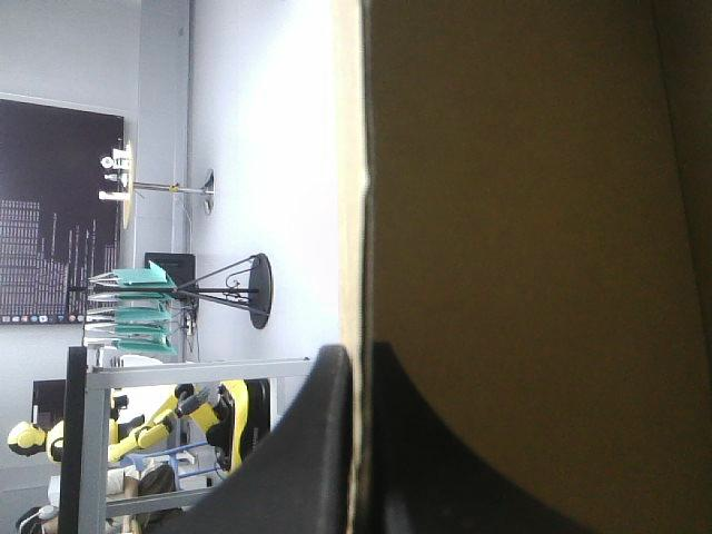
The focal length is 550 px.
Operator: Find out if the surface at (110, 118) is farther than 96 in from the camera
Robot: Yes
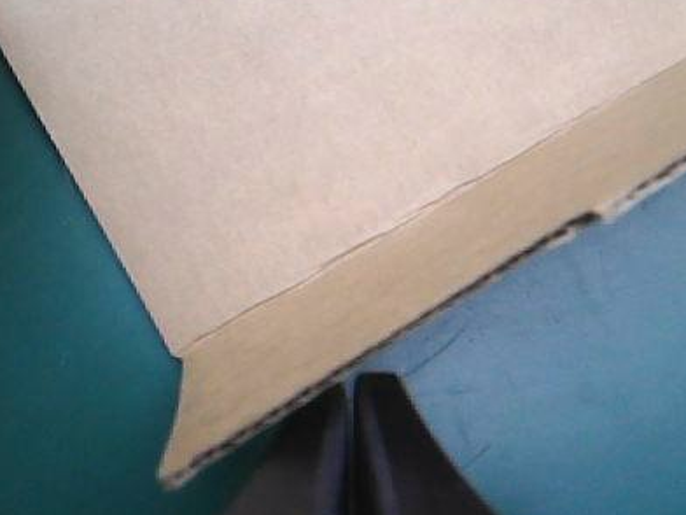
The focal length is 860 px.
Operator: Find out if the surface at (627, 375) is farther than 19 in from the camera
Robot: No
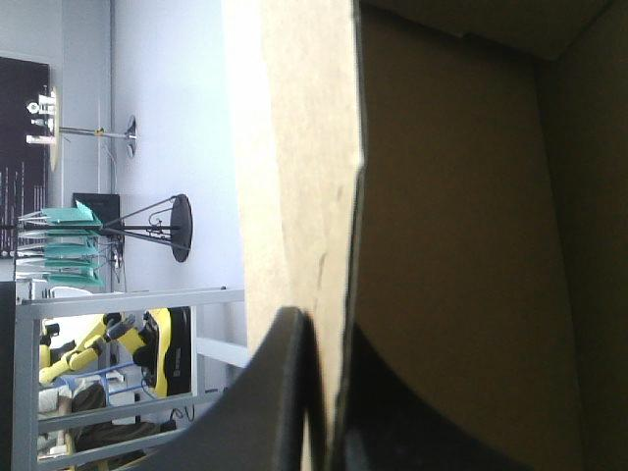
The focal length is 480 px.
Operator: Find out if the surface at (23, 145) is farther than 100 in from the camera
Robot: Yes
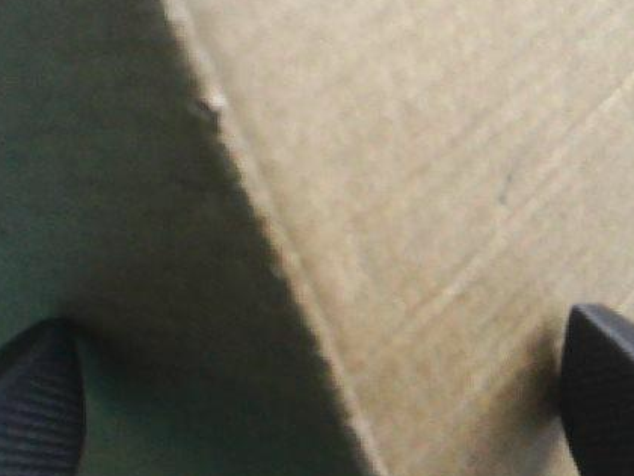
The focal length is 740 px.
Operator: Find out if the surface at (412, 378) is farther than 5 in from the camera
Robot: No
